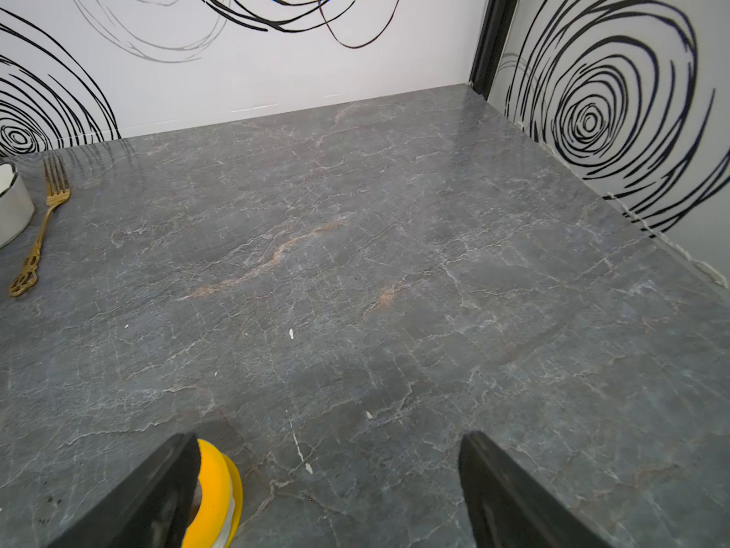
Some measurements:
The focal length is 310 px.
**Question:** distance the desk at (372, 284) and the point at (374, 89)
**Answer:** roughly 39 cm

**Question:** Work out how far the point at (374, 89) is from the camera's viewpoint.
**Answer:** Approximately 53 cm.

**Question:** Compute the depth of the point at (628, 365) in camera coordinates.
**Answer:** I'd estimate 24 cm.

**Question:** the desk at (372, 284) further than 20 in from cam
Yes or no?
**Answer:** no

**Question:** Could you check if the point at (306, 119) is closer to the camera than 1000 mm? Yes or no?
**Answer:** yes

